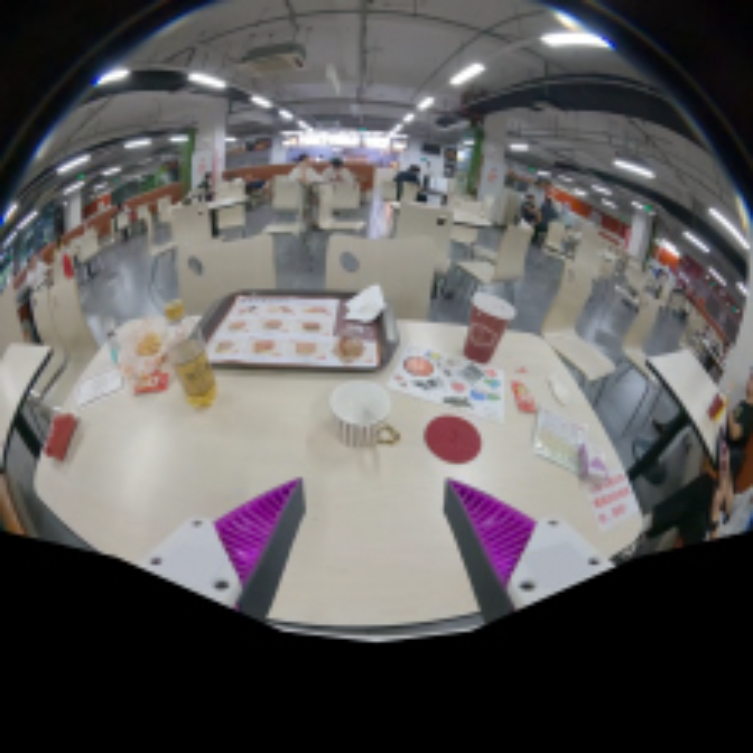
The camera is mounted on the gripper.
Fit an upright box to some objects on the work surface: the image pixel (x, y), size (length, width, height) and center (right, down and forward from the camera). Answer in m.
1. white striped cup: [358, 408], [0.085, 0.082, 0.054], [-0.022, 0.058, 0.421] m

